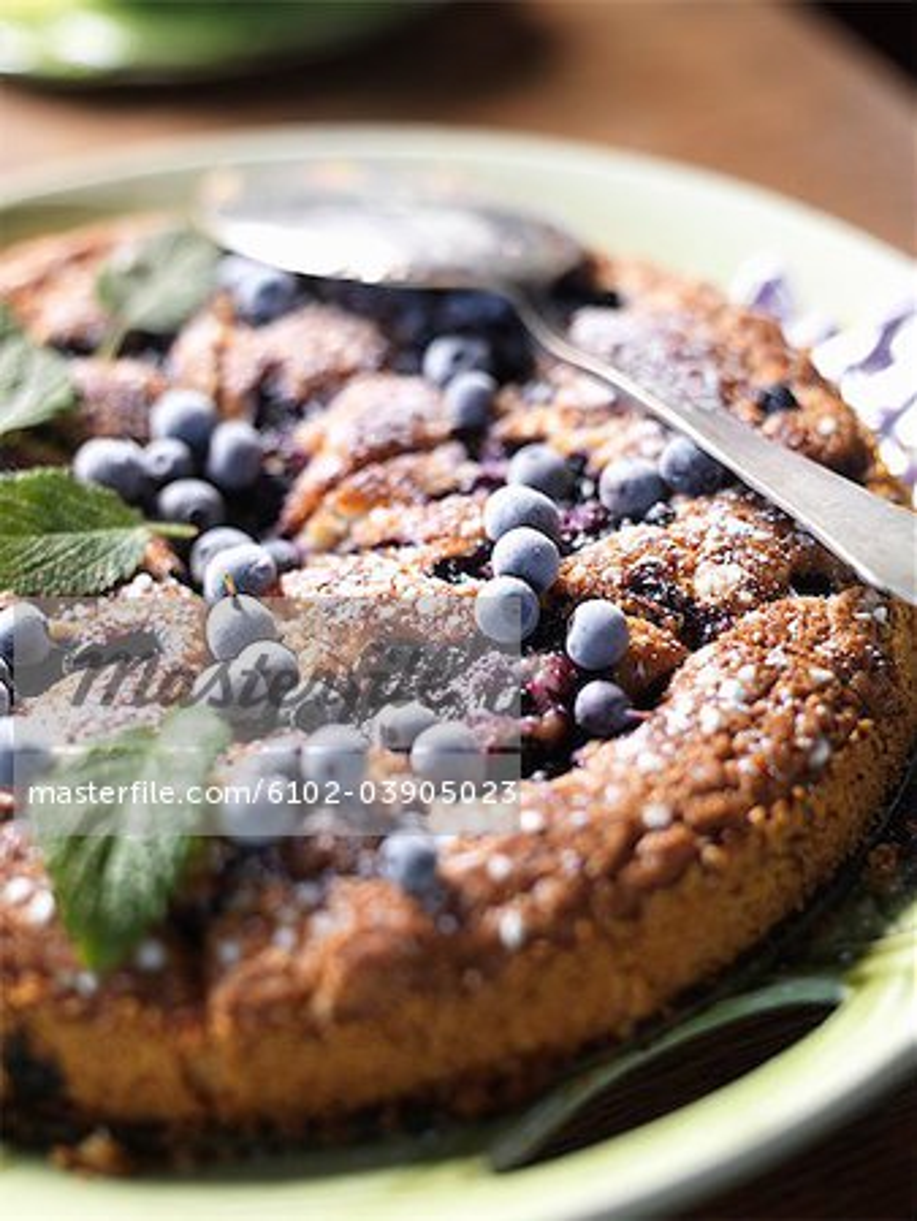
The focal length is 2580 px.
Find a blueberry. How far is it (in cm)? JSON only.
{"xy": [256, 804], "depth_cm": 35.4}
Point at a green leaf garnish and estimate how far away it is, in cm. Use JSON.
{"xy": [126, 831], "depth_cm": 35.0}
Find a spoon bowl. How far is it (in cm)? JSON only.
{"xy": [383, 231], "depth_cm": 47.6}
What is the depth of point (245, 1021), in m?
0.34
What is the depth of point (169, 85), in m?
0.64
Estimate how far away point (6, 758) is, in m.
0.36
